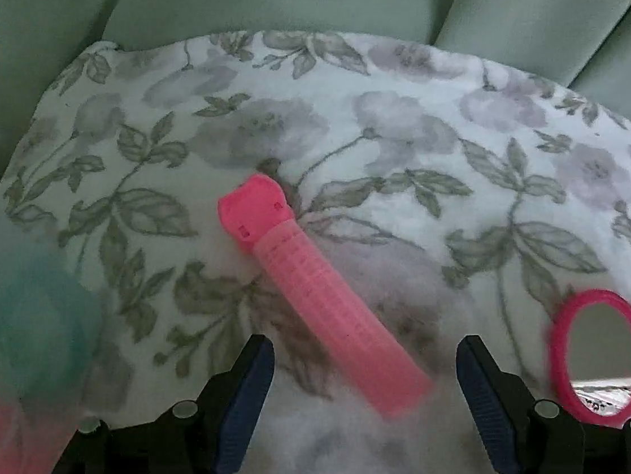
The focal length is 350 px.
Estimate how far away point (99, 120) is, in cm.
17.9
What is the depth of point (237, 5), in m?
0.189
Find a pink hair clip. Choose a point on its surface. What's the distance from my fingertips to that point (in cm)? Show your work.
Where the fingertips would meet: at (361, 342), depth ≈ 13.1 cm
Pink hair clip: at (320, 288), depth ≈ 11.9 cm
Ahead = object depth − fingertip depth = 11.9 − 13.1 = -1.2 cm
Right of the fingertips ≈ -1.4 cm
Down from the fingertips ≈ -2.2 cm
Distance = √(ahead² + right² + down²) = √((-1.2)² + (-1.4)² + (-2.2)²) = 2.9 cm
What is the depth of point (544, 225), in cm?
16.3
